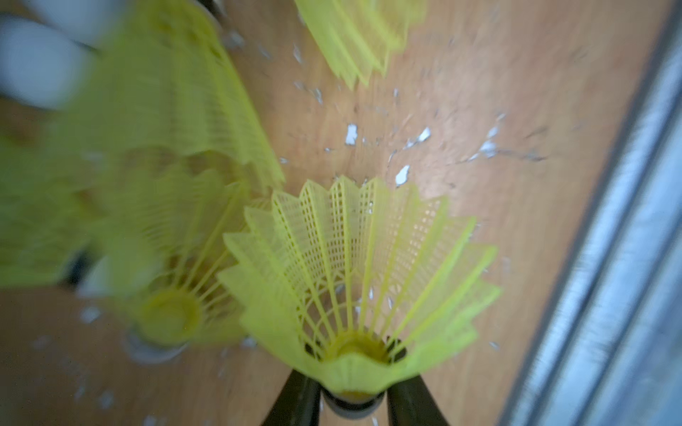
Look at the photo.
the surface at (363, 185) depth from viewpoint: 113 mm
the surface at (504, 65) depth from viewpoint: 109 mm
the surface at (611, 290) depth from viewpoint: 136 mm
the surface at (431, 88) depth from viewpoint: 108 mm
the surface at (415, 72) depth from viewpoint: 106 mm
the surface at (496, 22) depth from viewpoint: 105 mm
